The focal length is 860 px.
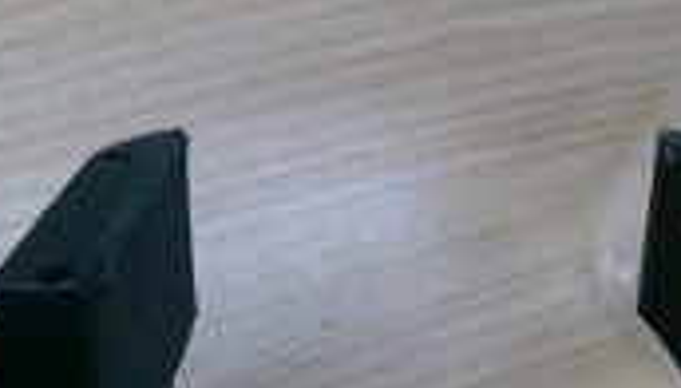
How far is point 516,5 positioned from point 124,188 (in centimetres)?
13.9

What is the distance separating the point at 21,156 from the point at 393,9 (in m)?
0.09

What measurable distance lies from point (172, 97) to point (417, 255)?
0.190 feet

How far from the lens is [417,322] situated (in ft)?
0.52

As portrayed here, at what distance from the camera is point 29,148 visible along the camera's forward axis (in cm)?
16.0

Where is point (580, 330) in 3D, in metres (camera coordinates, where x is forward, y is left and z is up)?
(0.163, -0.045, -0.025)

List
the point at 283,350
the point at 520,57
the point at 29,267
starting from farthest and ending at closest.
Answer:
the point at 520,57 → the point at 283,350 → the point at 29,267

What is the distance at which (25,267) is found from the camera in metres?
0.07

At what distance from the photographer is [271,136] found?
0.17 m

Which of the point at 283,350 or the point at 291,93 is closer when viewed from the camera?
the point at 283,350

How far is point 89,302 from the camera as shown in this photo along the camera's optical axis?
2.81 inches

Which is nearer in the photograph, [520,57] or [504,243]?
[504,243]

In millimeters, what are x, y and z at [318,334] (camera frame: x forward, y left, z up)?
(153, 4, -24)

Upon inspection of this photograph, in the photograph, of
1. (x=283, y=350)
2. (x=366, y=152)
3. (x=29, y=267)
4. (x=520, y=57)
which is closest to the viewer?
(x=29, y=267)

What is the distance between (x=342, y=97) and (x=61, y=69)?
57 millimetres

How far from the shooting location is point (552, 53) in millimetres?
197

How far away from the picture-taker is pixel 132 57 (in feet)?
0.57

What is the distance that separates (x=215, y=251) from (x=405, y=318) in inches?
1.44

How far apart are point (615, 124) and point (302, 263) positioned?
0.262ft

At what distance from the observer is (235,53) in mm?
180

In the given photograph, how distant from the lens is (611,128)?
0.19m

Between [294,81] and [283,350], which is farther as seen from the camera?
[294,81]

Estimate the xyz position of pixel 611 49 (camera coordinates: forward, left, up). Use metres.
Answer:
(0.202, -0.064, 0.034)
